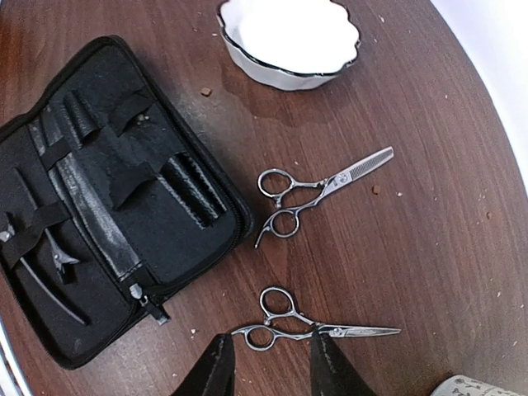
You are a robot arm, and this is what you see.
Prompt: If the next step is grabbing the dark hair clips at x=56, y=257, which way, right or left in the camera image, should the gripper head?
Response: left

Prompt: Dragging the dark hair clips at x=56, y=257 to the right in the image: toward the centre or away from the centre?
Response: toward the centre

